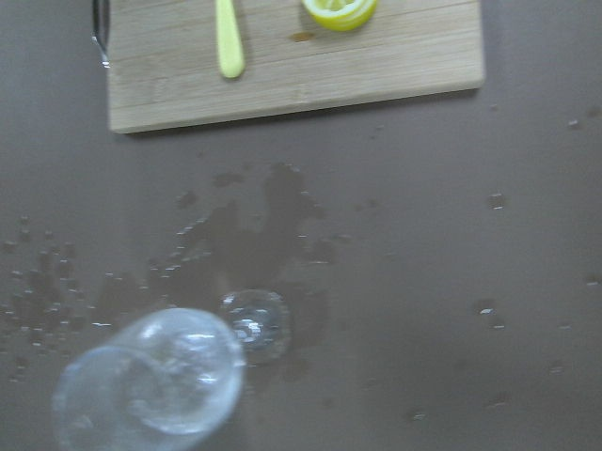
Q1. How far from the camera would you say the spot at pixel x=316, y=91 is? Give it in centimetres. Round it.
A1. Estimated at 36 centimetres.

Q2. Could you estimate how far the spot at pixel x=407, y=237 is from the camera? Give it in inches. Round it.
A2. The camera is 14 inches from the spot at pixel x=407, y=237.

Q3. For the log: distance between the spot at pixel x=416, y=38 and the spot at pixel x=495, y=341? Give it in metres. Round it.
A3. 0.25 metres or so.

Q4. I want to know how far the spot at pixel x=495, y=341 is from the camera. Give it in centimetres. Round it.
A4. It's roughly 34 centimetres from the lens.

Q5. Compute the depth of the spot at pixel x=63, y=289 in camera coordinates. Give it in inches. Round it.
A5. 17 inches.

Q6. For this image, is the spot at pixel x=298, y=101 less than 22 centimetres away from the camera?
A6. no

